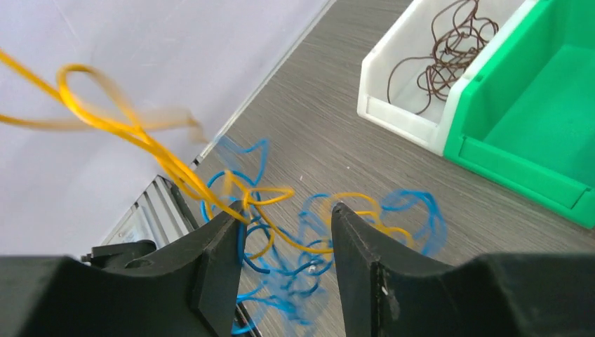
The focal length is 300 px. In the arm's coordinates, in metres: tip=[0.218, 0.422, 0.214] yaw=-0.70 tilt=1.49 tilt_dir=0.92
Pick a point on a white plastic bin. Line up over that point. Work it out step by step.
White plastic bin: pixel (405, 42)
Going straight down, the gripper lands at: (400, 291)
Gap right in the picture ≈ 0.078 m
Gap up in the picture ≈ 0.252 m
Picture right, in the arm's axes = (cos(yaw), sin(yaw)) = (cos(-0.70), sin(-0.70)) = (0.765, -0.644)
Picture up, in the arm's axes = (-sin(yaw), cos(yaw)) = (0.644, 0.765)
Move = gap right × picture right + gap up × picture up = 0.078 × (0.765, -0.644) + 0.252 × (0.644, 0.765) = (0.222, 0.143) m
Goal = tip + move = (0.218, 0.422) + (0.222, 0.143) = (0.440, 0.565) m
Distance to move = √(0.222² + 0.143²) = 0.264 m
Already lined up (within 0.02 m)? 0.264 ≥ 0.02, so no
